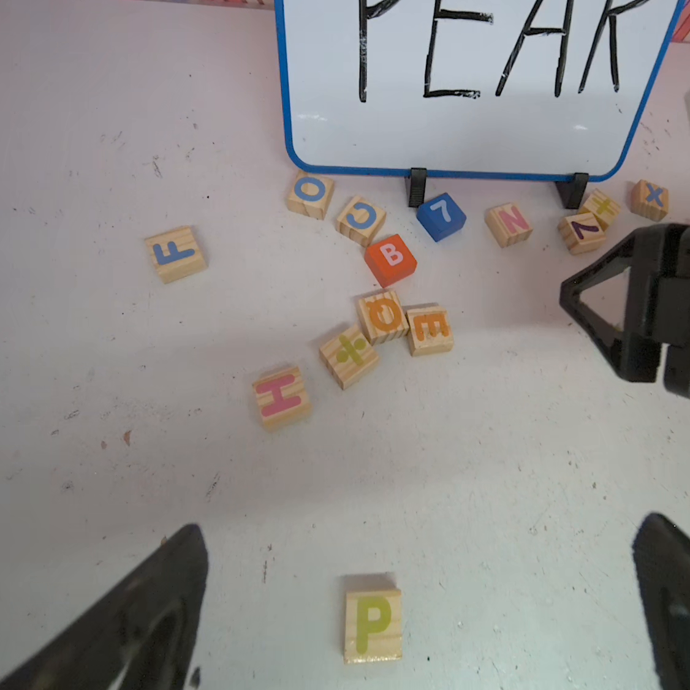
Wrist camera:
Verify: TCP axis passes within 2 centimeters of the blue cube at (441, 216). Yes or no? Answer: no
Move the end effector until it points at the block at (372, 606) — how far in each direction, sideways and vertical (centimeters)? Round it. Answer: left 2 / down 14
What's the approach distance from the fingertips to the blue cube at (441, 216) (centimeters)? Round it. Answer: 27
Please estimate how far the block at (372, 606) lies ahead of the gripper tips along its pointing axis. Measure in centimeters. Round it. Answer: 7
